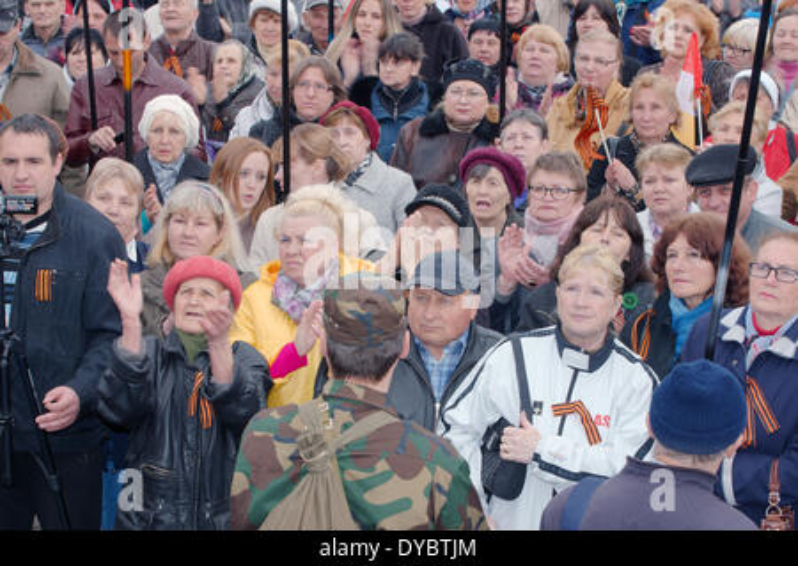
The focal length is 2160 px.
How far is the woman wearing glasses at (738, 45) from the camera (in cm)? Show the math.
Edge pixels: (744, 18), (736, 72)
Physical span ≈ 38.4 cm
Span in pixels = √((744 - 736)² + (72 - 18)²) = 55 px
Depth = focal length × physical span / span in pixels = 2160 × 38.4 / 55 = 1508.1 cm
